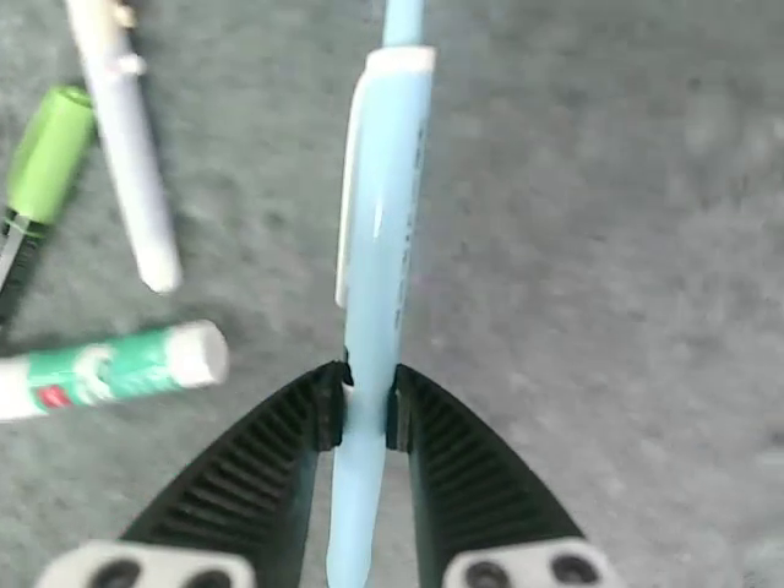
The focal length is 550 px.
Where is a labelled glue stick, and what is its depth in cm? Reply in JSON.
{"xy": [184, 355], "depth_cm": 17.3}
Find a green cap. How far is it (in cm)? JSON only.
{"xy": [61, 131], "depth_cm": 15.7}
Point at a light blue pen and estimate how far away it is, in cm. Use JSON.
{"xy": [390, 107], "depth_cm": 10.3}
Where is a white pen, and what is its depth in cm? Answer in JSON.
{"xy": [113, 67], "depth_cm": 15.0}
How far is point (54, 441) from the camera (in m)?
0.203
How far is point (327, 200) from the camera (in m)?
0.175
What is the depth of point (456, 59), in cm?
16.2
